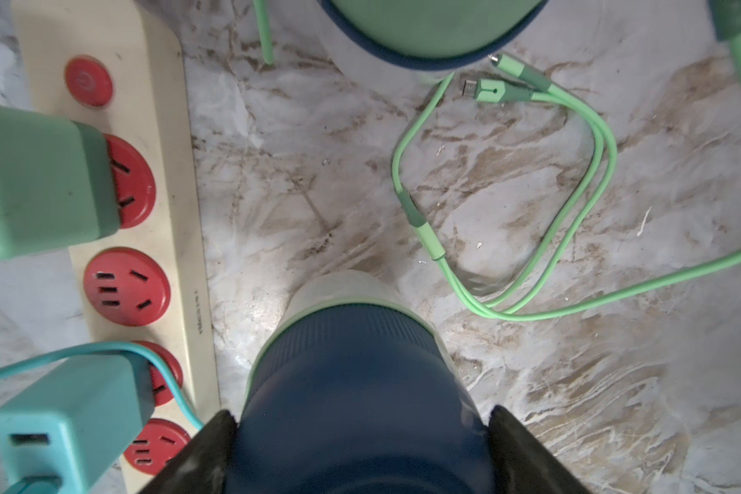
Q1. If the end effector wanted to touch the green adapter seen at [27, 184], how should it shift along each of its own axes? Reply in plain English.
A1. The gripper should go 4.0 inches left, 2.7 inches up and 0.9 inches forward.

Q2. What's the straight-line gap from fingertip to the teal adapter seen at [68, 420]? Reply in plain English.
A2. Distance is 4.0 inches.

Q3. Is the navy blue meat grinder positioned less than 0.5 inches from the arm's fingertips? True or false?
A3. false

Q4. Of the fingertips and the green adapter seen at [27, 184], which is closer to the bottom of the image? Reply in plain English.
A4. The fingertips are closer to the bottom edge than the green adapter seen at [27, 184].

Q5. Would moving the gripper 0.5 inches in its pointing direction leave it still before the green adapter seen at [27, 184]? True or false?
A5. true

